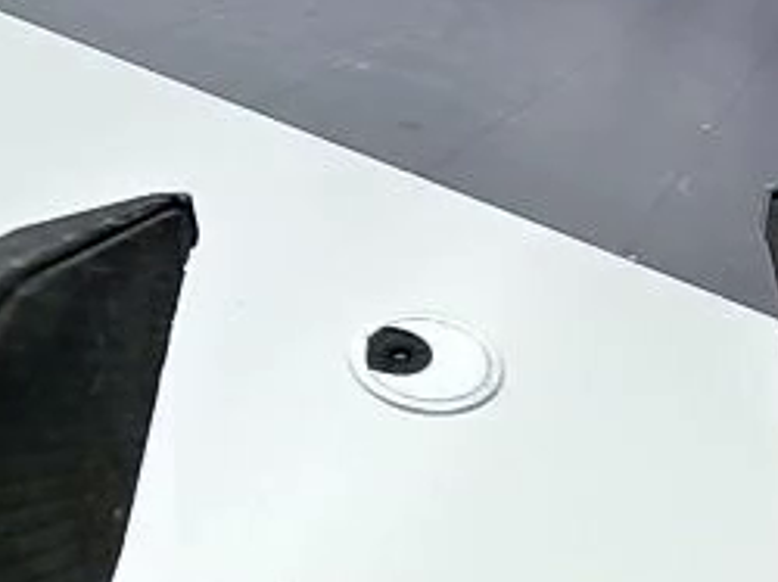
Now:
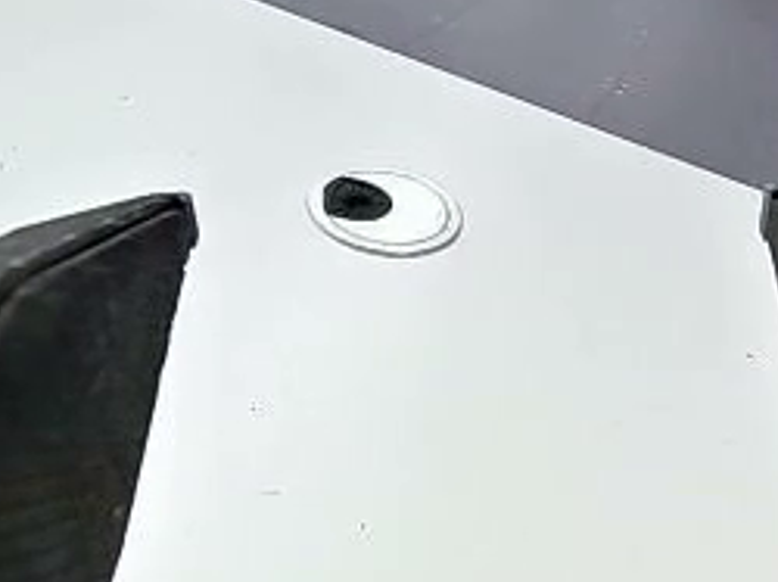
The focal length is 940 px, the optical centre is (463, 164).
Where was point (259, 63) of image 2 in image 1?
[313, 203]
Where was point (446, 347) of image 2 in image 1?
[477, 506]
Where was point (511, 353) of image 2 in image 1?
[541, 513]
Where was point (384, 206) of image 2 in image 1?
[424, 358]
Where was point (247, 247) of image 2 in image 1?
[287, 389]
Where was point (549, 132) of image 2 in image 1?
[589, 271]
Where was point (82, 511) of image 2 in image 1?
on the gripper
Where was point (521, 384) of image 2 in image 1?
[549, 548]
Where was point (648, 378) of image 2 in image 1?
[678, 542]
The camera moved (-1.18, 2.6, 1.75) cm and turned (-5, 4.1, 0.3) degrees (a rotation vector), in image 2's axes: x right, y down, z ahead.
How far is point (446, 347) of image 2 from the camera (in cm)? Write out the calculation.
Match in image 1: (477, 506)
Lens distortion: small
With the camera's turn undone = (477, 506) rotated by (5, -4.1, -0.3) degrees = (412, 416)
Disparity in y = 416 - 347 = 69 px
Pixels from centre = 416 - 164 = 252 px
Depth = (focal length * move down - pixels from centre * move ahead) / disparity = (940 * 2.6 - 252 * 1.75) / 69 = (2444 - 441) / 69 = 2003 / 69 = 29.0 cm
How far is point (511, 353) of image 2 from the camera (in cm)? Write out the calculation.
Match in image 1: (541, 513)
Lens distortion: small
With the camera's turn undone = (541, 513) rotated by (5, -4.1, -0.3) degrees = (474, 421)
Disparity in y = 421 - 353 = 68 px
Pixels from centre = 421 - 164 = 257 px
Depth = (focal length * move down - pixels from centre * move ahead) / disparity = (940 * 2.6 - 257 * 1.75) / 68 = (2444 - 449.75) / 68 = 1994.25 / 68 = 29.3 cm
